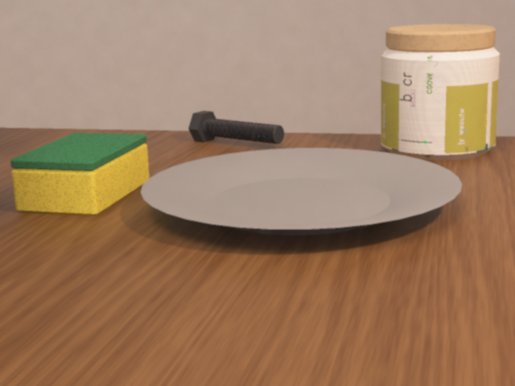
the bolt at [232, 129] depth: 69.8 centimeters
closest between the point at [51, 192] and the jar at [439, 91]: the point at [51, 192]
depth to the sponge at [80, 173]: 50.7 centimeters
the plate at [301, 190] distance from viewpoint: 54.2 centimeters
the point at [451, 247] vs the point at [429, 97] closest: the point at [451, 247]
camera proximity the point at [226, 300] vs the point at [0, 112]: the point at [226, 300]
depth of the point at [215, 237]: 46.5 centimeters
camera range to the point at [376, 97]: 327.6 centimeters
